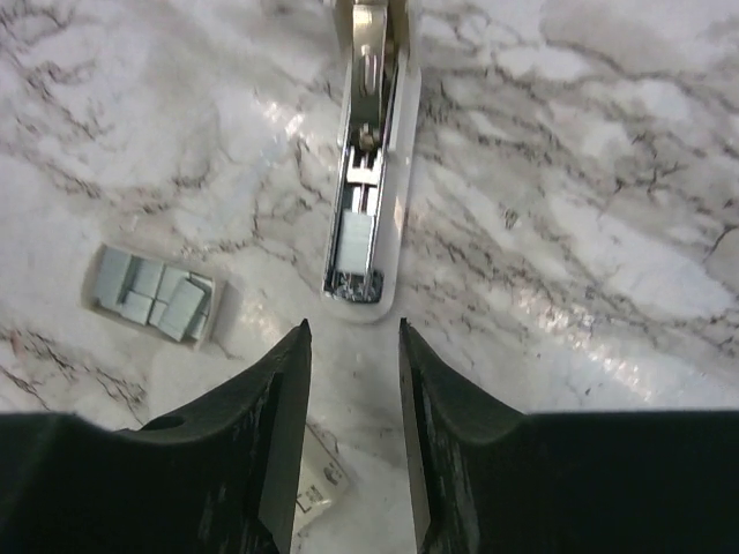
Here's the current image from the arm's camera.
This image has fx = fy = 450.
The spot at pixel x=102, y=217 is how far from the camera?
roughly 8.1 inches
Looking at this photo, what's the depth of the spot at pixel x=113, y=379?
roughly 8.0 inches
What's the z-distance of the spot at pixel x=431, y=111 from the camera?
roughly 7.2 inches
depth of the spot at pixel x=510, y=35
roughly 7.1 inches
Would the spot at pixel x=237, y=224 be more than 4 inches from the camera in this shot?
yes
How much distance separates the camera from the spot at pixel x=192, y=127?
roughly 7.8 inches
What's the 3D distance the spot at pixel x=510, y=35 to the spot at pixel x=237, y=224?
roughly 5.4 inches
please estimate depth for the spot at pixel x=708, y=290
roughly 6.6 inches
